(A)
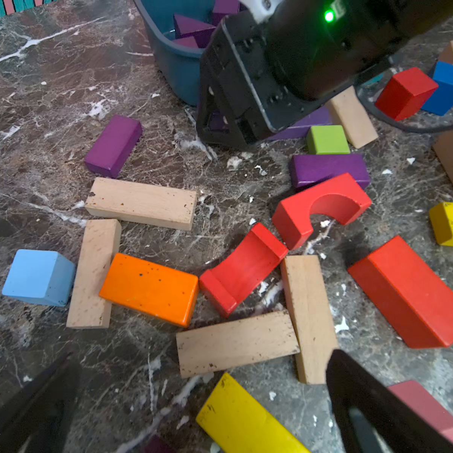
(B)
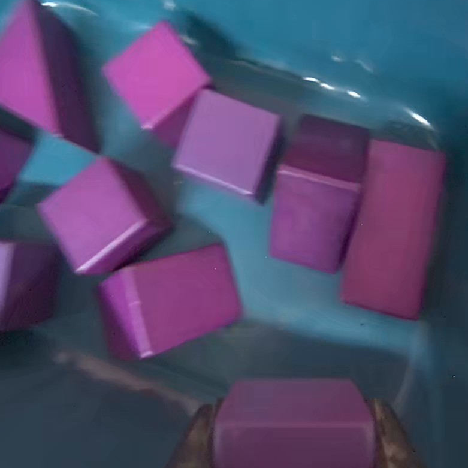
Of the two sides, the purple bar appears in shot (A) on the left.
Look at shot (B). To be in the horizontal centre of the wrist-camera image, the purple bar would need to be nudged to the left.
